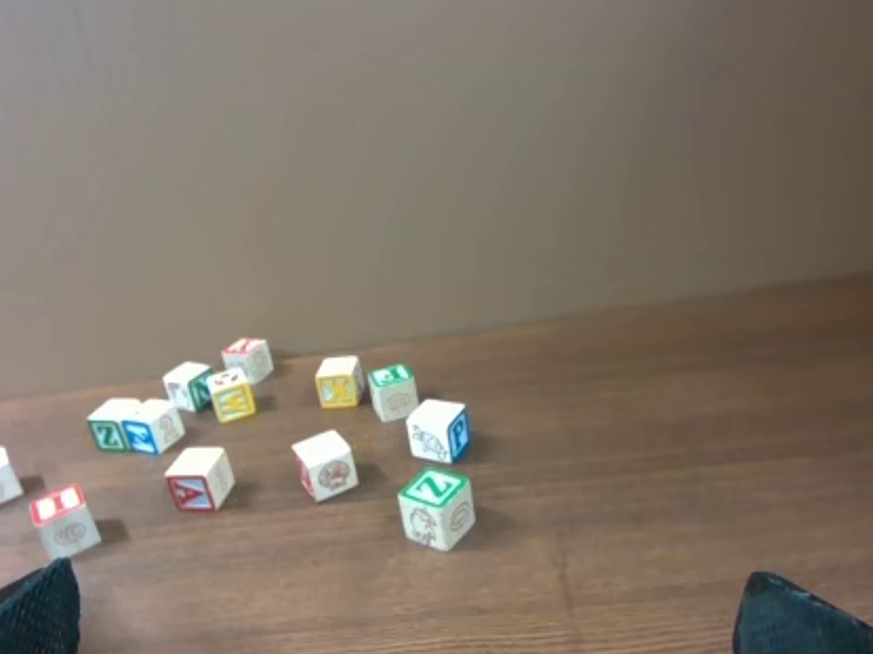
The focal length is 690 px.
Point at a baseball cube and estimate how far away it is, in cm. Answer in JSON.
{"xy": [436, 499], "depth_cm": 37.0}
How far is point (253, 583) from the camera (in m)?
0.374
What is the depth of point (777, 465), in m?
0.396
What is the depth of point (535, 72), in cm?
54.1
